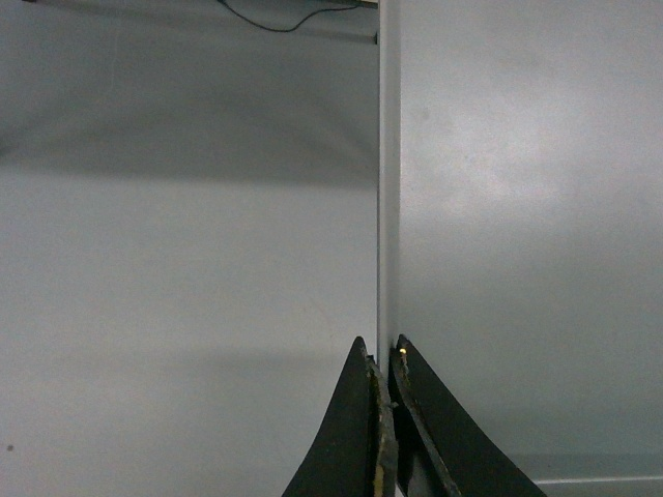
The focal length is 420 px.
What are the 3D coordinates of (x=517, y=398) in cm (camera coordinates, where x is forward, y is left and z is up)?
(11.1, -4.7, -3.8)

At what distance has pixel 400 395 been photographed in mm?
82

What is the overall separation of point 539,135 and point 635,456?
0.10 m

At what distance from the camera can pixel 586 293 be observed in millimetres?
119

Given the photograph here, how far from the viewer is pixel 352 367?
3.29 inches

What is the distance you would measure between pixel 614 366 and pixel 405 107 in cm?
9.7

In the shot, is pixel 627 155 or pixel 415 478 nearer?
pixel 415 478

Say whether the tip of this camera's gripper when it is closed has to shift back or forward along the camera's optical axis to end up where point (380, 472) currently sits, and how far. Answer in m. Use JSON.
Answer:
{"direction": "back", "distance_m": 0.026}

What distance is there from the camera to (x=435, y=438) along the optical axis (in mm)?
68

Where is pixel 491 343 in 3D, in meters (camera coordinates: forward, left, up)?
(0.110, -0.040, -0.023)

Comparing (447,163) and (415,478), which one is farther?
(447,163)

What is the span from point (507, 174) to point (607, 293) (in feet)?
0.15

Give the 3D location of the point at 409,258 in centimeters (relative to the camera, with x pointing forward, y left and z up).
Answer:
(10.9, -1.8, 0.0)

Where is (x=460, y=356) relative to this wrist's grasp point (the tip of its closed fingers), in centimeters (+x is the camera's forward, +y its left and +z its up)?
(0.9, -2.2, -0.4)

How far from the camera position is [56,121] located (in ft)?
3.37

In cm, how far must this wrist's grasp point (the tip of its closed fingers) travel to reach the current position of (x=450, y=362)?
2.3

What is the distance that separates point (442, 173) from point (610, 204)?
54 mm

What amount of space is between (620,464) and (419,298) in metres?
0.08

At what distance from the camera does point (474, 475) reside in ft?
0.20

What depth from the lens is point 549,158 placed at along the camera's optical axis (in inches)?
4.63

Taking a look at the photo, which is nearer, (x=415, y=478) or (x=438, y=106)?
(x=415, y=478)

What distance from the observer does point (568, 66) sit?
0.399ft

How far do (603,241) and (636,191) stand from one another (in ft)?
0.07

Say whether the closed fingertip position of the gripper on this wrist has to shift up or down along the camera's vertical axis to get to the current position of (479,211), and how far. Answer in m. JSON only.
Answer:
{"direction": "up", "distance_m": 0.035}

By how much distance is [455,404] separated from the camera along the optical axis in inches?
2.93
